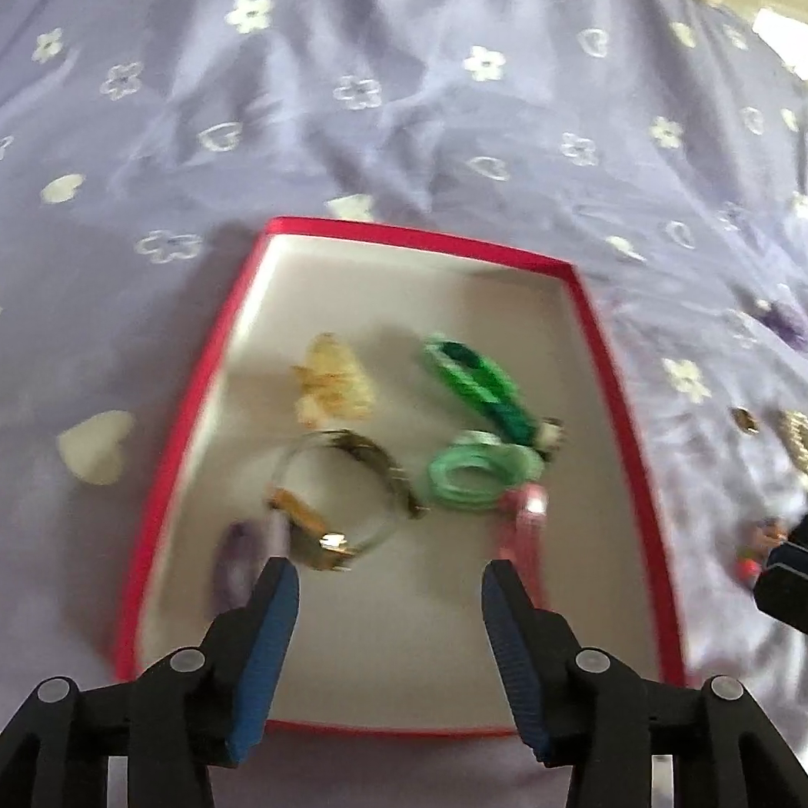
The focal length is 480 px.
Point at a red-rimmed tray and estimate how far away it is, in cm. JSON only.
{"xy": [627, 437], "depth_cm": 21.9}
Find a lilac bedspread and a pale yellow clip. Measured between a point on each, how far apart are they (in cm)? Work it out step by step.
Lilac bedspread: at (28, 330), depth ≈ 20.8 cm
Pale yellow clip: at (333, 384), depth ≈ 20.7 cm
Difference in the image plane ≈ 18.7 cm
Depth difference = 20.8 - 20.7 = 0.1 cm
Total distance = √(difference in the image plane² + depth difference²) = √(18.7² + 0.1²) = 18.7 cm
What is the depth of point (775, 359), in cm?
34.3
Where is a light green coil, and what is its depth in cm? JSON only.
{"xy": [473, 472], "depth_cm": 21.3}
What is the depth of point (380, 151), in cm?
35.8
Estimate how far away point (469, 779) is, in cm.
13.2
